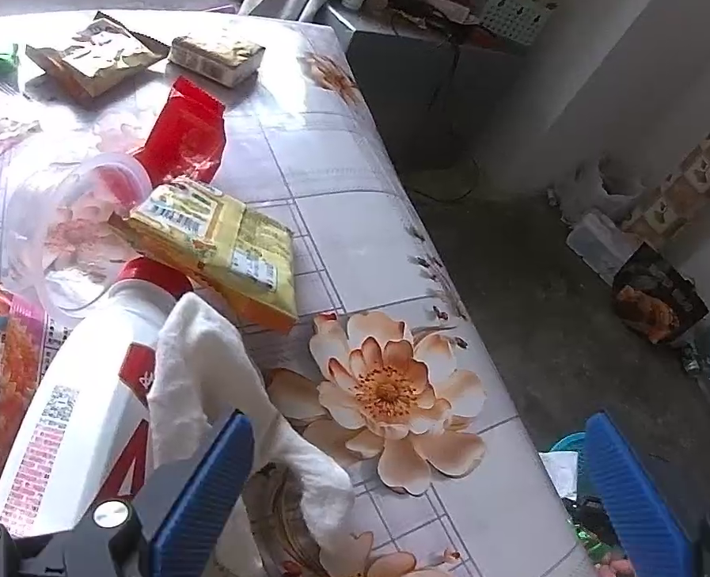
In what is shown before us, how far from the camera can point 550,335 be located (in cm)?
111.6

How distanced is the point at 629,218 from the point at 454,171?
0.636 meters

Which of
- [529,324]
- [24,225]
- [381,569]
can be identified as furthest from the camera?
[529,324]

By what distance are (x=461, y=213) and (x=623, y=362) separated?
23.87 inches

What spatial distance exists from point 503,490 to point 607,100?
4.301 ft

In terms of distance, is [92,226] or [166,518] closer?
[166,518]

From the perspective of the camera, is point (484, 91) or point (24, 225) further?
point (484, 91)

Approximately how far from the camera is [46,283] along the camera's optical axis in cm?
23.3

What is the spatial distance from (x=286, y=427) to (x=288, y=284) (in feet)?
0.227

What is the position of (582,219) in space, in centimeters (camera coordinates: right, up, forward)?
(69.3, 21.5, 137.5)

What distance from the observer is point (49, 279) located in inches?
9.27

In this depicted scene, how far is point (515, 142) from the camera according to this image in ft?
4.239

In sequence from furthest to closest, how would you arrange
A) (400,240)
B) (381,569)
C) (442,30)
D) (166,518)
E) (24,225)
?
1. (442,30)
2. (400,240)
3. (24,225)
4. (381,569)
5. (166,518)

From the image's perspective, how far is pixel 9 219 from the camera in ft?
0.809

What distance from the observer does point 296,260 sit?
1.025 feet

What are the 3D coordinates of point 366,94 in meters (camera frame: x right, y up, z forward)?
(0.017, 0.389, 0.929)

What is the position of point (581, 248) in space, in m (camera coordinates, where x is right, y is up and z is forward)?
(0.692, 0.124, 1.383)

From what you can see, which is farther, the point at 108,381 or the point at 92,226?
the point at 92,226

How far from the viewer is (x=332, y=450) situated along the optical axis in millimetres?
245

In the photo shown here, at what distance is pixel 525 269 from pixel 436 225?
274 mm

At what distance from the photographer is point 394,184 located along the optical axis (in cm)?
40.7

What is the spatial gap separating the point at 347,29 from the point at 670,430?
1.261 metres

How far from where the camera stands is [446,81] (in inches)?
39.61
